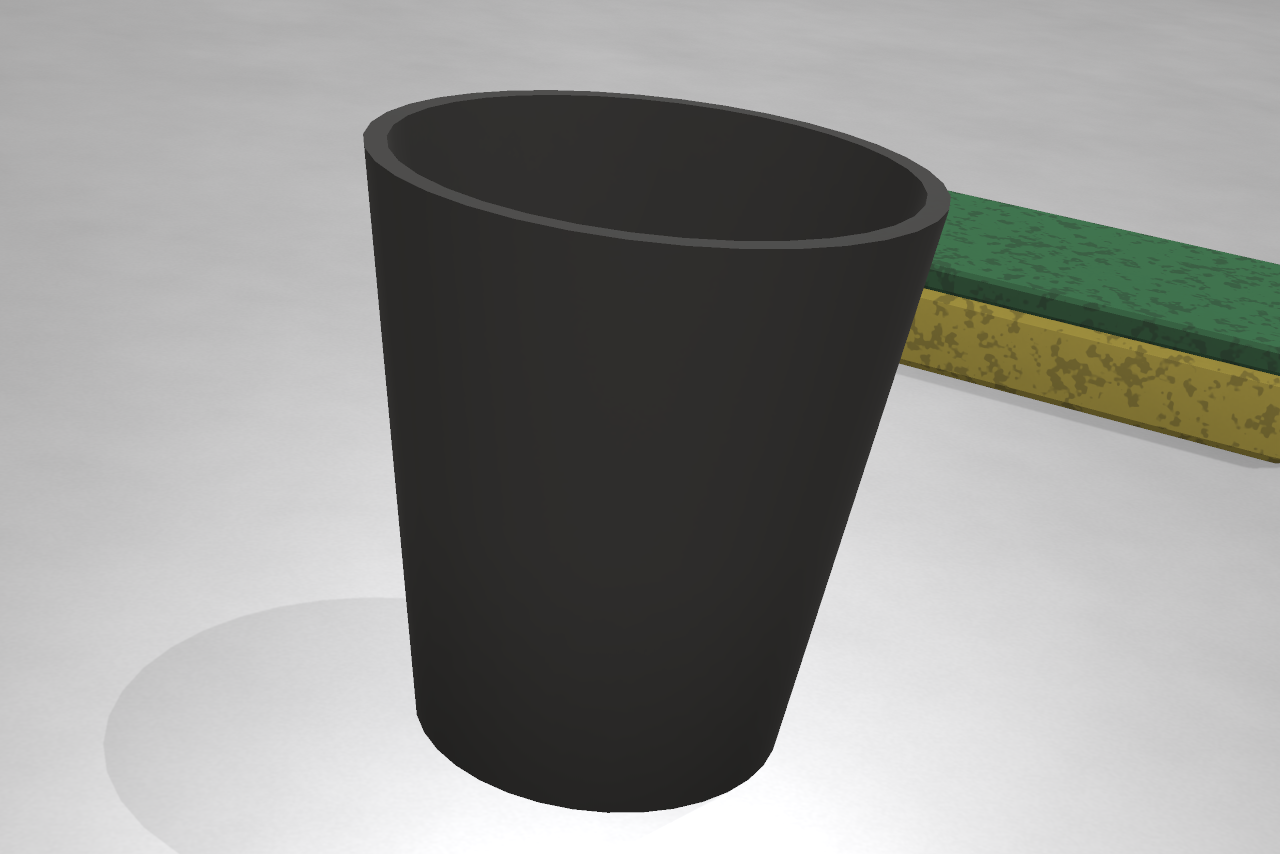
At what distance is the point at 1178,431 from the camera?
39.3cm

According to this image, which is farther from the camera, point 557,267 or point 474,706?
point 474,706

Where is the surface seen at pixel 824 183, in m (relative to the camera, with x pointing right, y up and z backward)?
(0.026, 0.035, -0.261)

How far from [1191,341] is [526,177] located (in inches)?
7.12

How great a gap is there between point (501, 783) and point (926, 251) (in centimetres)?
9.0

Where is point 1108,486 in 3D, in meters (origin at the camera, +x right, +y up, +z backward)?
(0.094, -0.012, -0.366)

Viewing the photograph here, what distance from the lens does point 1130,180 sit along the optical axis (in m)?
0.617

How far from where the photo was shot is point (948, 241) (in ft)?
1.402

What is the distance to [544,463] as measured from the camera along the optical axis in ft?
0.713

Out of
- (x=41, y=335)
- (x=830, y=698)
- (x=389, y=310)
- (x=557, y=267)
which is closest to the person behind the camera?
(x=557, y=267)

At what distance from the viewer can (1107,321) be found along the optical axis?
1.289 feet

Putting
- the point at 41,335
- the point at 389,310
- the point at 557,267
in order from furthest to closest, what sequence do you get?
the point at 41,335 → the point at 389,310 → the point at 557,267

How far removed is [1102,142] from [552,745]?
19.30 inches

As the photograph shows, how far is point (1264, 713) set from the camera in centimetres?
28.7

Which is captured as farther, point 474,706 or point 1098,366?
point 1098,366

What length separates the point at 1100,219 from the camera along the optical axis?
1.850 feet

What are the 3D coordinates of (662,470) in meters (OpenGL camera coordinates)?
(0.003, -0.005, -0.216)

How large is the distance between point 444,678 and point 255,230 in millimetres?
245

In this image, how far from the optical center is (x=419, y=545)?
239mm

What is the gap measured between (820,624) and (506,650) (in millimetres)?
80

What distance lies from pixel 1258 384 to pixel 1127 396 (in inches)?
1.09

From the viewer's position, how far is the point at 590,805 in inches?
9.54

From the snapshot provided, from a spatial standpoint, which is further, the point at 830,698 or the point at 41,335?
the point at 41,335
